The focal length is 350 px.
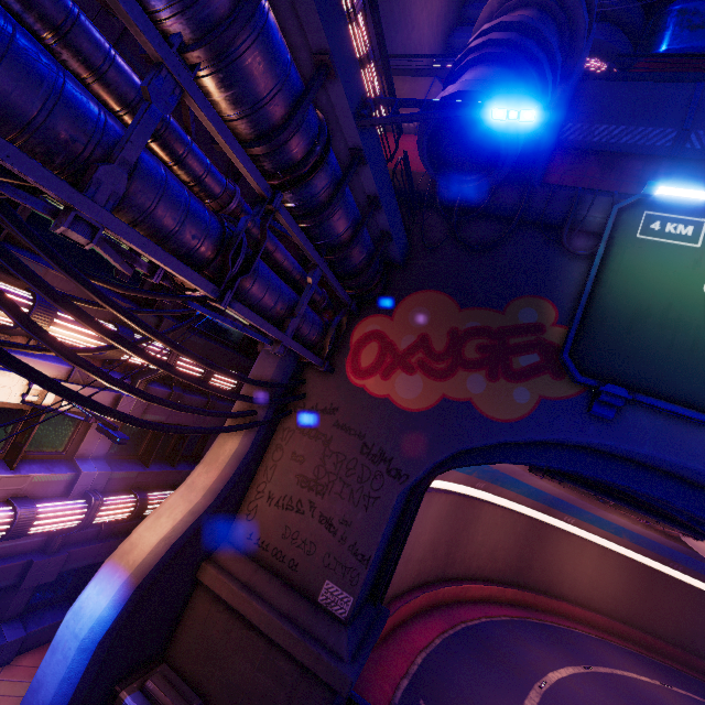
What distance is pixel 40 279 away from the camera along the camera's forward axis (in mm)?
4500

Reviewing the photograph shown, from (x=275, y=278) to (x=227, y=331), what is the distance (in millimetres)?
6310

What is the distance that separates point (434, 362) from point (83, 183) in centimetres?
920

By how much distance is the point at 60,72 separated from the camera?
3.96m

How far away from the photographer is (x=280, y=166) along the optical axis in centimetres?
661

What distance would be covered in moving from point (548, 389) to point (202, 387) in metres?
8.97

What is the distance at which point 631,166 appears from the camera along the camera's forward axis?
1290cm

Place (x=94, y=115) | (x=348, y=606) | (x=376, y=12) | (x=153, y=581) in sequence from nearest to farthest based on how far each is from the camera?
1. (x=94, y=115)
2. (x=376, y=12)
3. (x=153, y=581)
4. (x=348, y=606)

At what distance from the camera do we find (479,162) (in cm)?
933

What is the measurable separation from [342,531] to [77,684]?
258 inches

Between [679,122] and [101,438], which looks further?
[679,122]

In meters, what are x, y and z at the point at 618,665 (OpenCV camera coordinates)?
(21.64, 25.49, 28.67)

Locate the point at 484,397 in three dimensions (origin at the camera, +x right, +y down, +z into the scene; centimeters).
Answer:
(383, 130, 1026)

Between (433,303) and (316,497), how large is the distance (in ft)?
23.5

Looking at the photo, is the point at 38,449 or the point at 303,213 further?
the point at 38,449

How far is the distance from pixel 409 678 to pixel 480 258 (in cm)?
1876

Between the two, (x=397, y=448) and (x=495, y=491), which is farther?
(x=495, y=491)

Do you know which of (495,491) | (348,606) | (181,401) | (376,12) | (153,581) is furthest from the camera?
(495,491)

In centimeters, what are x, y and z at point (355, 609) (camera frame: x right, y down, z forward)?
(8, 719, 985)

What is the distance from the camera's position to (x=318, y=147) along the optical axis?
6.70 meters

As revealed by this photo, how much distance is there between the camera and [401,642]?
18453 millimetres

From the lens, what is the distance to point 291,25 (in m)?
5.75

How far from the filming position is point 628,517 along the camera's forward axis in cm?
3378
